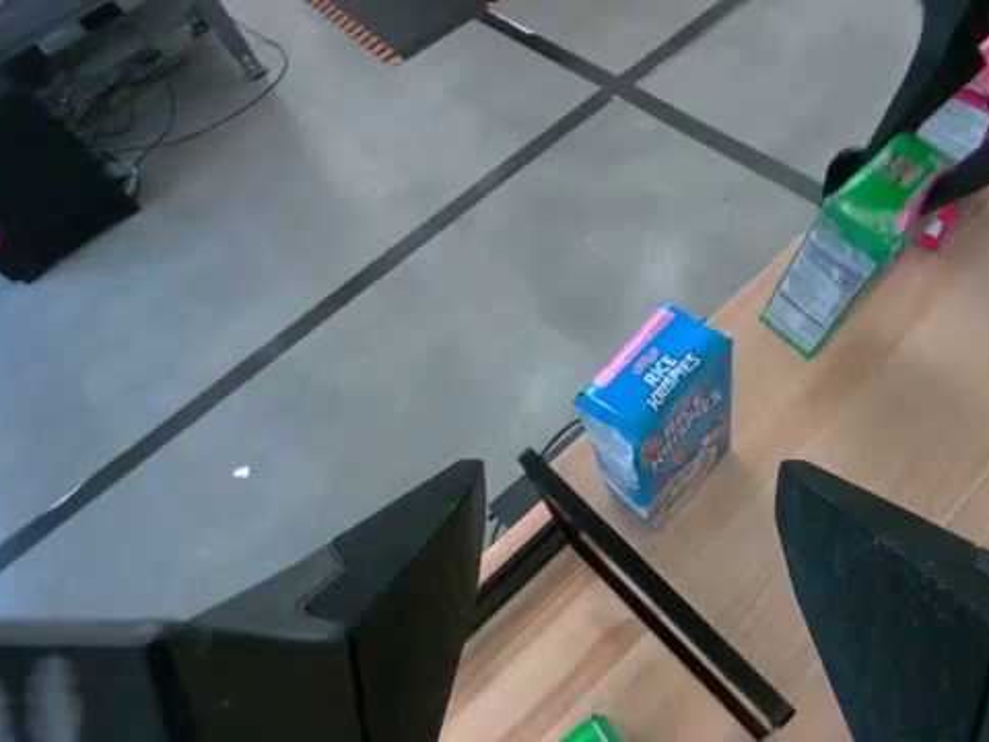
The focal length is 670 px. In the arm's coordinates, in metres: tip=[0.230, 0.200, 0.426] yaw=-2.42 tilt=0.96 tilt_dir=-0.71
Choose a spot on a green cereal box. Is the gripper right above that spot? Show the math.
Green cereal box: at (856, 238)
Where the gripper would land: (710, 722)
Gap right in the image ≈ 0.096 m
Gap up in the image ≈ 0.190 m
Image right, in the arm's axes = (cos(yaw), sin(yaw)) = (cos(-2.42), sin(-2.42)) = (-0.751, -0.661)
Image up, in the arm's axes = (-sin(yaw), cos(yaw)) = (0.661, -0.751)
Move = gap right × image right + gap up × image up = 0.096 × (-0.751, -0.661) + 0.190 × (0.661, -0.751) = (0.053, -0.206) m
Goal = tip + move = (0.230, 0.200) + (0.053, -0.206) = (0.283, -0.006) m
Length of the move = √(0.053² + (-0.206)²) = 0.213 m
Lined up (within 0.02 m)? 0.213 ≥ 0.02, so no
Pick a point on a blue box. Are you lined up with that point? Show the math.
Blue box: at (654, 400)
Where the gripper would land: (710, 722)
Gap right in the image ≈ -0.008 m
Gap up in the image ≈ 0.119 m
Image right, in the arm's axes = (cos(yaw), sin(yaw)) = (cos(-2.42), sin(-2.42)) = (-0.751, -0.661)
Image up, in the arm's axes = (-sin(yaw), cos(yaw)) = (0.661, -0.751)
Move = gap right × image right + gap up × image up = -0.008 × (-0.751, -0.661) + 0.119 × (0.661, -0.751) = (0.085, -0.084) m
Goal = tip + move = (0.230, 0.200) + (0.085, -0.084) = (0.315, 0.116) m
Length of the move = √(0.085² + (-0.084)²) = 0.120 m
Lined up (within 0.02 m)? 0.120 ≥ 0.02, so no
